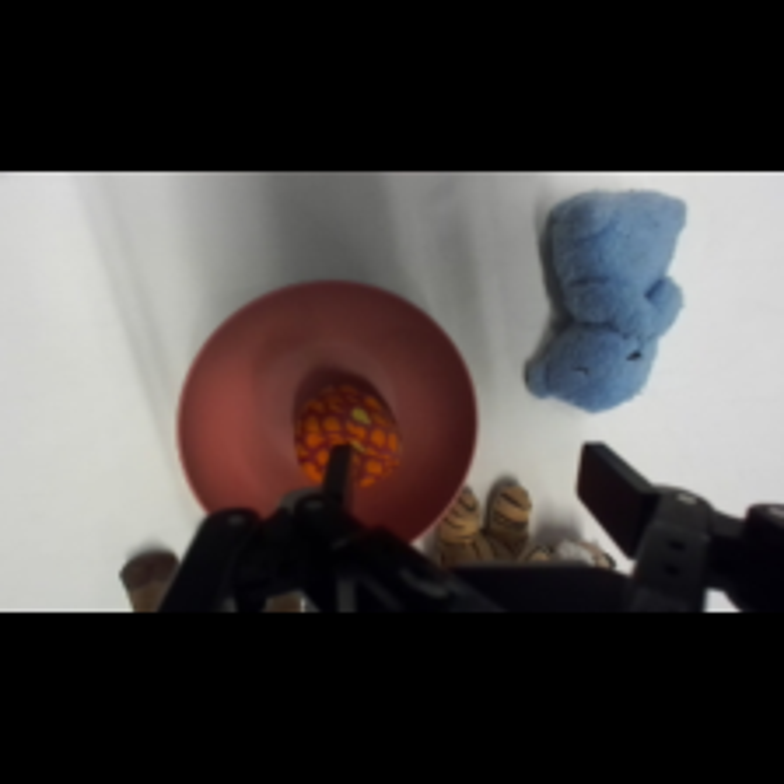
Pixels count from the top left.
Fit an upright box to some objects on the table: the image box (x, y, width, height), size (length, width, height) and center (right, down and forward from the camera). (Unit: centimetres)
blue teddy bear: [528, 192, 158, 221], [13.9, 7.7, 6.6], [14.4, -5.7, 28.8] cm

